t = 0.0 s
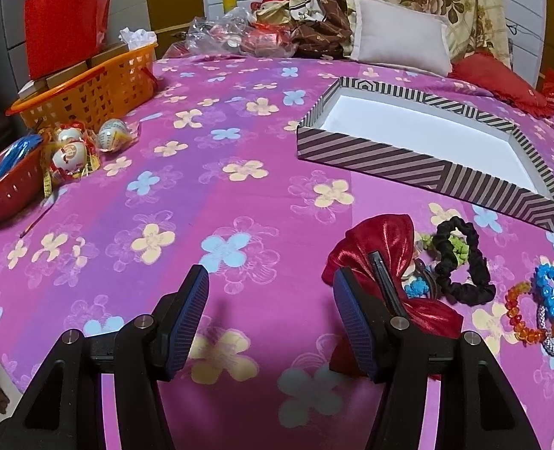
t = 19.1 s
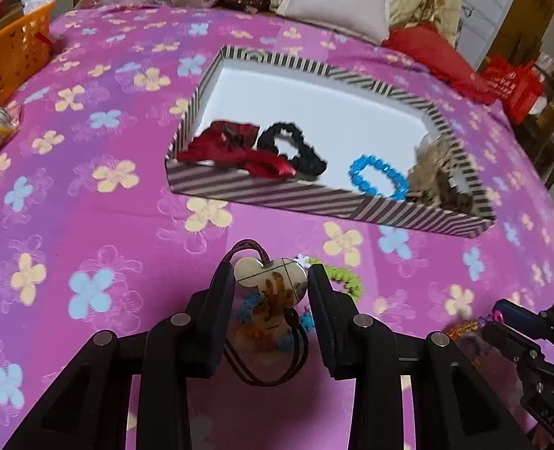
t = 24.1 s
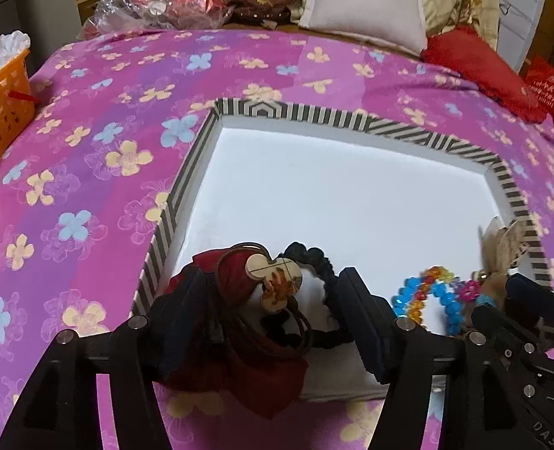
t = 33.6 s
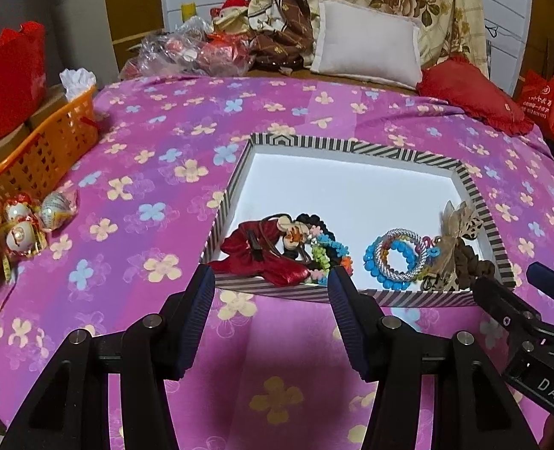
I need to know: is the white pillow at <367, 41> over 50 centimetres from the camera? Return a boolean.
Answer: true
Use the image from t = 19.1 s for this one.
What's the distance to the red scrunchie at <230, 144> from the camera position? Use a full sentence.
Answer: The z-distance from the camera to the red scrunchie at <230, 144> is 17.7 centimetres.
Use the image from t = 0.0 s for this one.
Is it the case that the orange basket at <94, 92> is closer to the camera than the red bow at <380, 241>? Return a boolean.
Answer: false
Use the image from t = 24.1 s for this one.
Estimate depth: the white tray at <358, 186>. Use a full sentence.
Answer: The white tray at <358, 186> lies at roughly 22.0 centimetres from the camera.
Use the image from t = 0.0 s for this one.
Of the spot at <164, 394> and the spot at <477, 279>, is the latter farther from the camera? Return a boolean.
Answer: true
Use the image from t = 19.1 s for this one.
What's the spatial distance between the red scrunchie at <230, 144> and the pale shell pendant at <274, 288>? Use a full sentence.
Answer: A straight line from the red scrunchie at <230, 144> to the pale shell pendant at <274, 288> would be 10.9 centimetres long.
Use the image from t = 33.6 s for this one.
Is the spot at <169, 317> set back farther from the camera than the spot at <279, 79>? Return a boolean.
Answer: false
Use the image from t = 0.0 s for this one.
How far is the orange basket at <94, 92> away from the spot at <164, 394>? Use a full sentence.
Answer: The direct distance between the orange basket at <94, 92> and the spot at <164, 394> works out to 42.8 centimetres.
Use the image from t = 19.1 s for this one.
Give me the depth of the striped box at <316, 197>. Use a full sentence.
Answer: Relative to the camera, the striped box at <316, 197> sits at a depth of 19.0 centimetres.
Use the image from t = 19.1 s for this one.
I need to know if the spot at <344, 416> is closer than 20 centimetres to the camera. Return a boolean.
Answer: true
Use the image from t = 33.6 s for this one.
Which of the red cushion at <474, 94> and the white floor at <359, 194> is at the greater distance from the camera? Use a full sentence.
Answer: For the red cushion at <474, 94> versus the white floor at <359, 194>, the deeper object is the red cushion.
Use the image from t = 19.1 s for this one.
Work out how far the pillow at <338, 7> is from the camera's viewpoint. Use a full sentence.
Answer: By my estimate, the pillow at <338, 7> is 63.1 centimetres from the camera.
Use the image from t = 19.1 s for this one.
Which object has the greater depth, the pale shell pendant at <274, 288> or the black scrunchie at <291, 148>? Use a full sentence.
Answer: Of the pale shell pendant at <274, 288> and the black scrunchie at <291, 148>, the one sitting further away is the black scrunchie.
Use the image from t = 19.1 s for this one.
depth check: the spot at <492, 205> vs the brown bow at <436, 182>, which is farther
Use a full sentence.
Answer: Of the spot at <492, 205> and the brown bow at <436, 182>, the one farther from the camera is the spot at <492, 205>.
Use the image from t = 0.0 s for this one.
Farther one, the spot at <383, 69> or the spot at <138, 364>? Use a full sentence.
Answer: From the camera's viewpoint, the farther of the spot at <383, 69> and the spot at <138, 364> is the spot at <383, 69>.
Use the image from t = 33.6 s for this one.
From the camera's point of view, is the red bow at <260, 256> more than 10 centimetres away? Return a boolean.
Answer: true
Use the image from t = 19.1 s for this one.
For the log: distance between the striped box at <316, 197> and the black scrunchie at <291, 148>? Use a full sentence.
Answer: Between the striped box at <316, 197> and the black scrunchie at <291, 148>, the distance is 7.9 centimetres.
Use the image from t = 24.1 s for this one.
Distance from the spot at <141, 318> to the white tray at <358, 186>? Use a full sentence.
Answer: The real-world distance between the white tray at <358, 186> and the spot at <141, 318> is approximately 19.6 centimetres.
